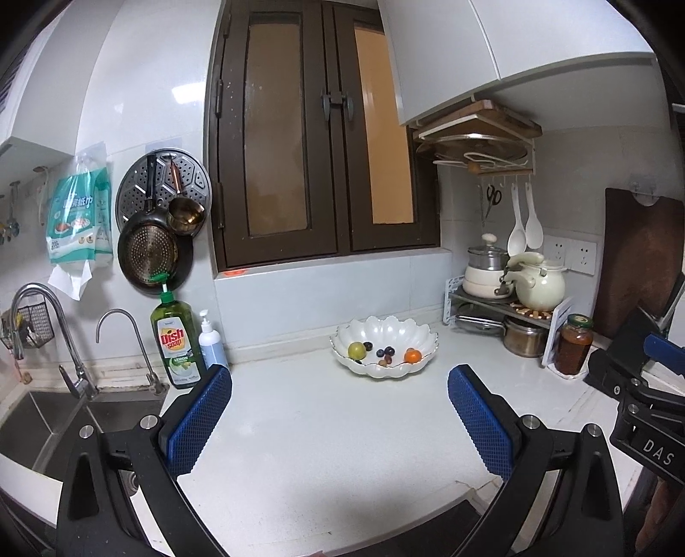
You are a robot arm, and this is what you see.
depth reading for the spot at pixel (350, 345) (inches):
27.2
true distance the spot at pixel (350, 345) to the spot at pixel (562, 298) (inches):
24.3
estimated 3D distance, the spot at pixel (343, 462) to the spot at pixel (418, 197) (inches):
32.4
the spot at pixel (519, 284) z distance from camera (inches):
24.0
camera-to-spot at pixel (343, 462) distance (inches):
14.7
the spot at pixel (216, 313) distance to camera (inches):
26.2
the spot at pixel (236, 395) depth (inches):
22.0
